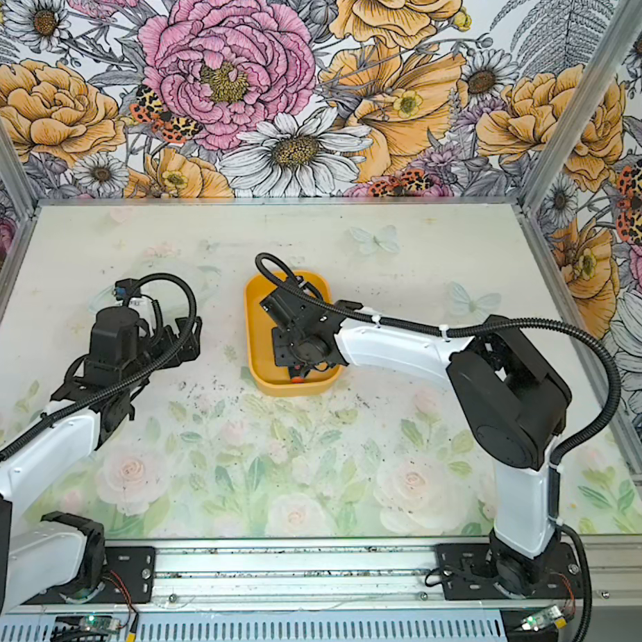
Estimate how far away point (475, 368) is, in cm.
50.9
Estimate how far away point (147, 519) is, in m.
0.808
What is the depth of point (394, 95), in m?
1.066
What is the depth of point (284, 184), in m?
1.257
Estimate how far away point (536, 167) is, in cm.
120.7
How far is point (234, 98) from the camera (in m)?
1.067
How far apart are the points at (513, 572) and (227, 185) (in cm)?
90.1
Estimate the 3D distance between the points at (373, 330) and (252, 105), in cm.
61.3
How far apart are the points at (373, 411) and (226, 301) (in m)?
0.357
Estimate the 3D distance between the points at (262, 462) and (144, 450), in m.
0.197
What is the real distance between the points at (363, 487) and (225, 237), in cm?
58.1
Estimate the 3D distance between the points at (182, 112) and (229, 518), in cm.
76.1
